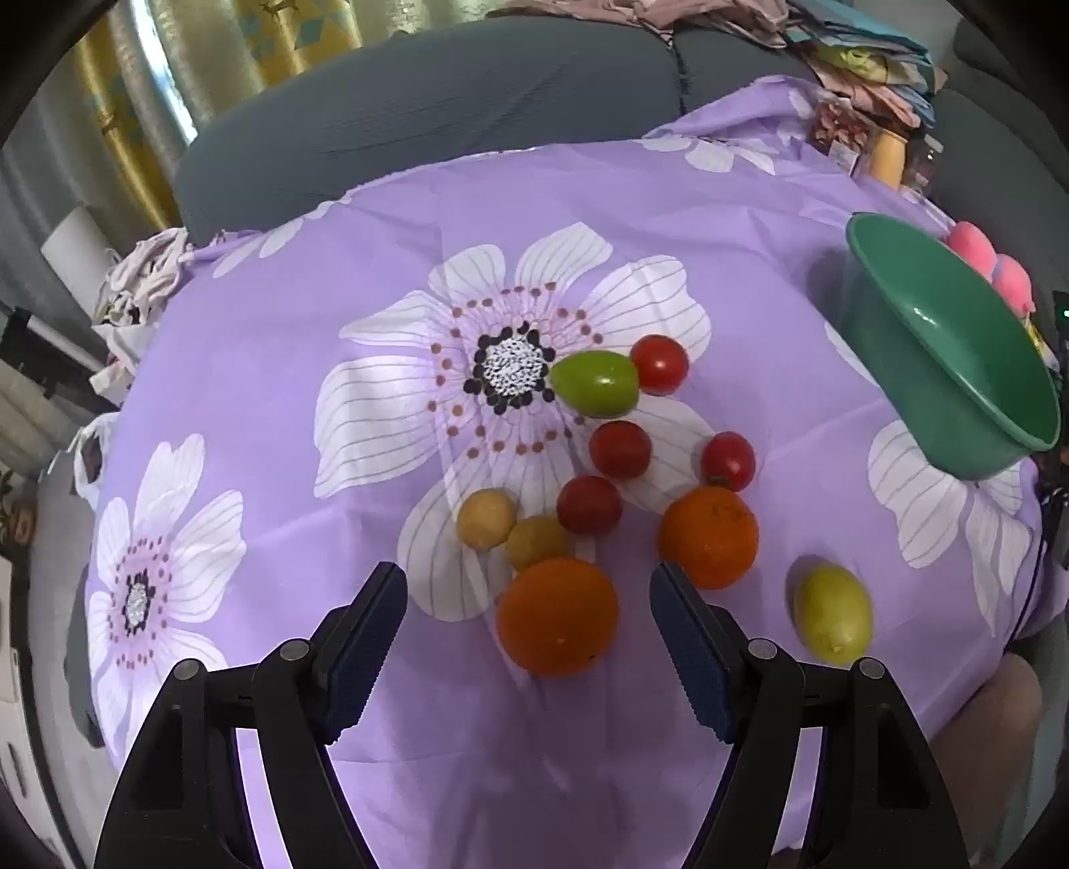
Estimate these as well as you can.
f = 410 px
If the camera image is displayed rotated a half-turn, which side, left or right, would the green fruit at x=595, y=384 be on relative to the yellow-green fruit at x=833, y=607?
right
If the yellow-green fruit at x=833, y=607 and the green fruit at x=595, y=384 swapped places, would the yellow-green fruit at x=833, y=607 end up farther from the camera than it is now?
yes
Using a heat-style depth colormap where near is light and far is dark, would the green fruit at x=595, y=384 or the yellow-green fruit at x=833, y=607 be the darker patch? Answer the green fruit at x=595, y=384 or the yellow-green fruit at x=833, y=607.
the green fruit
If the image is rotated 180 degrees, which side of the yellow-green fruit at x=833, y=607 does the green fruit at x=595, y=384 end up on: left or right?
right
Plotting raw top-origin pixel (x, y) centers on a standard y-up chart, which point sits nearer the chart's top, the yellow-green fruit at x=833, y=607 or the green fruit at x=595, y=384?
the yellow-green fruit
